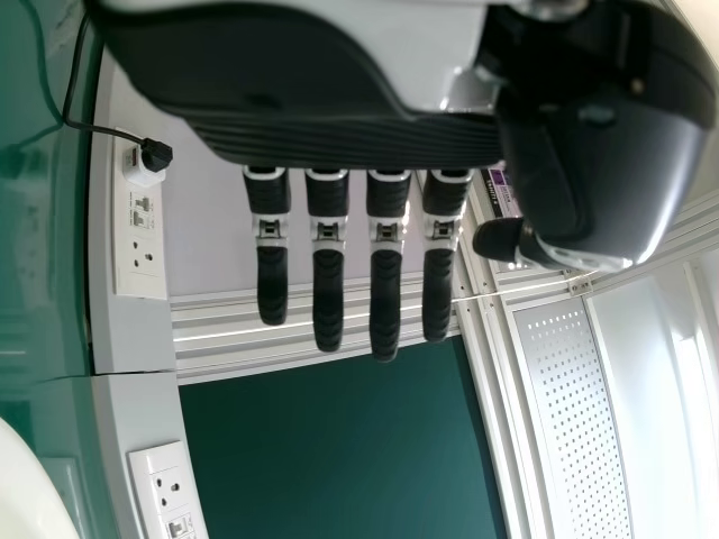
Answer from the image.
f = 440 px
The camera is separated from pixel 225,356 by 48.9 cm.
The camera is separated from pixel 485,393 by 62.2 cm.
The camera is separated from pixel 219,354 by 48.6 cm.
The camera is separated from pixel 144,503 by 32.7 cm.
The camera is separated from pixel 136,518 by 31.4 cm.
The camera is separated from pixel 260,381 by 49.8 cm.
